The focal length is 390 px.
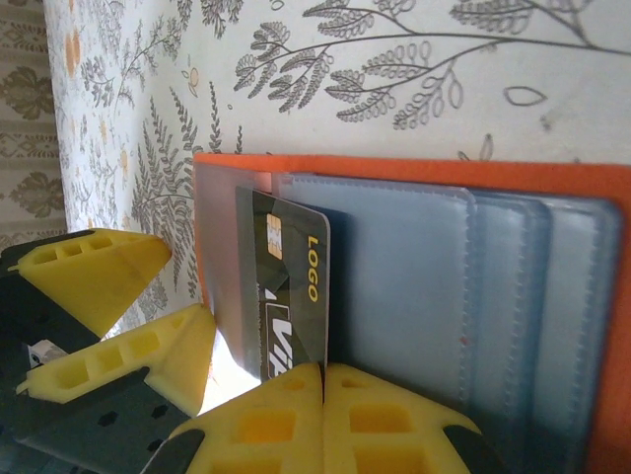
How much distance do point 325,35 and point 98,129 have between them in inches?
10.96

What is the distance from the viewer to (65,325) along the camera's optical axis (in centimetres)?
19.1

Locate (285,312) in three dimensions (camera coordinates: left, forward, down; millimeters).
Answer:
(9, 107, 21)

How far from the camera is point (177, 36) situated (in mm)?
165

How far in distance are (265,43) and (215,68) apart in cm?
3.5

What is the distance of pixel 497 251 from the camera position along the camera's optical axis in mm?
63

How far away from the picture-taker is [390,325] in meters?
0.083

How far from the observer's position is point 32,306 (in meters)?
0.177

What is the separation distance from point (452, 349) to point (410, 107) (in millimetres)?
49

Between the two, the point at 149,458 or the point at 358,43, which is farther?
the point at 149,458

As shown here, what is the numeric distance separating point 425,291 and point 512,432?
0.028 meters

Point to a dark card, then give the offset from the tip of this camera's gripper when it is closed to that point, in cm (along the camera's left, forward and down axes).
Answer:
(296, 281), offset (0.7, 0.7, -2.4)

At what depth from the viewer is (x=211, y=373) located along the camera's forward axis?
180 millimetres

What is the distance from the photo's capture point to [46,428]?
4.39 inches

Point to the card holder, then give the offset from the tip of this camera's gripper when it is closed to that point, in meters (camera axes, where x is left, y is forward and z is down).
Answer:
(513, 286), offset (-0.031, -0.031, -0.027)

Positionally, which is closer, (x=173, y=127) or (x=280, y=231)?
(x=280, y=231)

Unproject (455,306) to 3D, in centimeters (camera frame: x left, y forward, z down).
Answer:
(-2.5, 7.1, 1.3)

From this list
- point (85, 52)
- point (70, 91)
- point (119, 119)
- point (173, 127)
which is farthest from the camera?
point (70, 91)

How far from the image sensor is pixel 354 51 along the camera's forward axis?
0.089 meters
